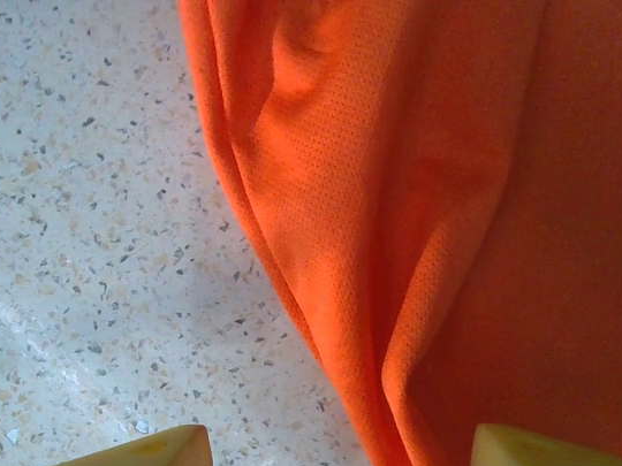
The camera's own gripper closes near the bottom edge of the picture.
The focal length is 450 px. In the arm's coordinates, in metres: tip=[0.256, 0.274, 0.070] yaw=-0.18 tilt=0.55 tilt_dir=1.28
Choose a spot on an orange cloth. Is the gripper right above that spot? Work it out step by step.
Orange cloth: at (462, 178)
Going straight down, the gripper lands at: (328, 400)
Error right in the picture ≈ 0.038 m
Error up in the picture ≈ 0.067 m
Picture right, in the arm's axes = (cos(yaw), sin(yaw)) = (cos(-0.18), sin(-0.18)) = (0.984, -0.179)
Picture up, in the arm's axes = (-sin(yaw), cos(yaw)) = (0.179, 0.984)
Move = error right × picture right + error up × picture up = 0.038 × (0.984, -0.179) + 0.067 × (0.179, 0.984) = (0.049, 0.059) m
Target = tip + move = (0.256, 0.274) + (0.049, 0.059) = (0.305, 0.333) m
Length of the move = √(0.049² + 0.059²) = 0.077 m
Lined up (within 0.02 m)? 0.077 ≥ 0.02, so no
